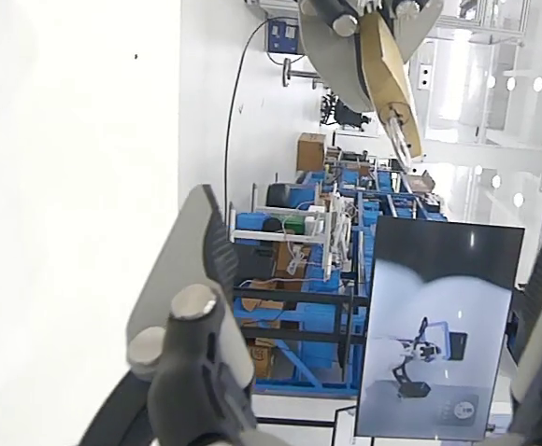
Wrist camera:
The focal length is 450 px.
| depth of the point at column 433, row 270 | 226.5 cm. |
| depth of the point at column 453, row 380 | 237.0 cm. |
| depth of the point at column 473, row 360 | 233.6 cm. |
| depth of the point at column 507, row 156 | 610.5 cm. |
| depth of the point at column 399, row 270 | 227.7 cm. |
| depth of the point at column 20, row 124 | 30.7 cm. |
